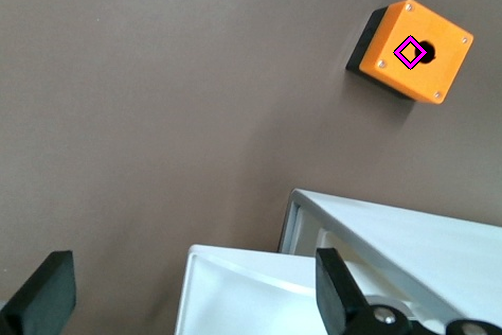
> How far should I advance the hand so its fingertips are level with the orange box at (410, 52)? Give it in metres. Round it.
In the pointing direction, the distance still to close between the jaws and the orange box at (410, 52) is 0.22 meters.
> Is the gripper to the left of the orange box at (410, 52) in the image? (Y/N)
Y
